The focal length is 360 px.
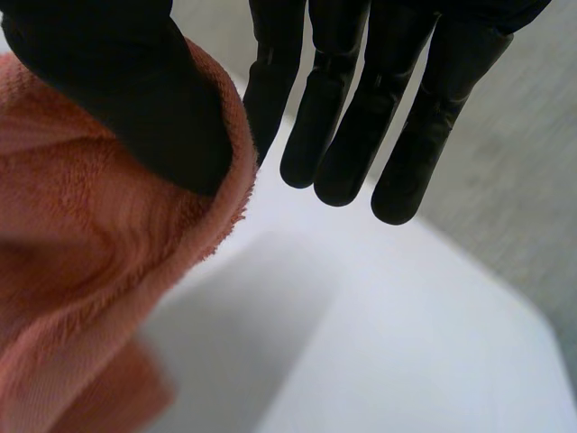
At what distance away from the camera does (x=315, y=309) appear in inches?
12.12

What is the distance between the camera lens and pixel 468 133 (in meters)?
0.556

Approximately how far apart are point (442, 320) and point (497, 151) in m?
0.309

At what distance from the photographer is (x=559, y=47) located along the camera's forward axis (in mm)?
471

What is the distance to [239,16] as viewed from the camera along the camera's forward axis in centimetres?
62.8

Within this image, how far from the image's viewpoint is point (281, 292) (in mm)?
302

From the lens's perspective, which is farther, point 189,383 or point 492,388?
point 492,388

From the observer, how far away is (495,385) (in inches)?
13.93

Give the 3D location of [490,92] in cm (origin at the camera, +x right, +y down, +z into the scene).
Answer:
(30.6, -18.0, 52.4)

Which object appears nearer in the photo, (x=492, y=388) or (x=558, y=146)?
(x=492, y=388)

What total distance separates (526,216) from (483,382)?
325 millimetres

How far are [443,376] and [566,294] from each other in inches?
15.65

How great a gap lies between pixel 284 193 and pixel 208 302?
18.5 centimetres

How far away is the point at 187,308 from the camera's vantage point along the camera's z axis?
25.0 cm

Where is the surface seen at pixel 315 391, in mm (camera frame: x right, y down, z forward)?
(22, 127, 251)

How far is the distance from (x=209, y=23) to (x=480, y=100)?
479 millimetres

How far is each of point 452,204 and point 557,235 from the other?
159 millimetres

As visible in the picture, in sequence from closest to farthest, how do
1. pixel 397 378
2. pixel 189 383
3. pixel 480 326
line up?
pixel 189 383
pixel 397 378
pixel 480 326

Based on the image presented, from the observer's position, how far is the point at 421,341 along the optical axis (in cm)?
34.5

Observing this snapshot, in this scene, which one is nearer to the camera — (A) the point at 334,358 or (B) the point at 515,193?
(A) the point at 334,358

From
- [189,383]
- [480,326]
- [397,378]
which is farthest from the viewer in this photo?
[480,326]

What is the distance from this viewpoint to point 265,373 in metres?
0.244

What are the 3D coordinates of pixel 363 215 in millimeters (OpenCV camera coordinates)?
(104, 2, 473)
